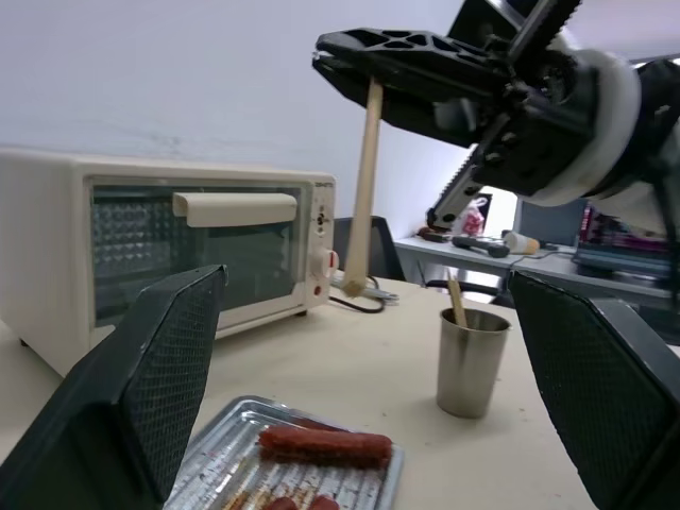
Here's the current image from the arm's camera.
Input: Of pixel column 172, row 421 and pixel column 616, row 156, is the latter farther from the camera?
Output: yep
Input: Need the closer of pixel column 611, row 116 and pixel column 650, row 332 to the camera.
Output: pixel column 650, row 332
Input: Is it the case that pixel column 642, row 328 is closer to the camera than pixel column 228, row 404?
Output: yep
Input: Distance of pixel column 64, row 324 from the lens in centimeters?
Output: about 34.9 cm
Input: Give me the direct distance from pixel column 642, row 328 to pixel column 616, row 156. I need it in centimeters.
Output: about 12.2 cm
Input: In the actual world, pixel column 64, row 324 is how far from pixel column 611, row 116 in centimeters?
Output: about 40.0 cm
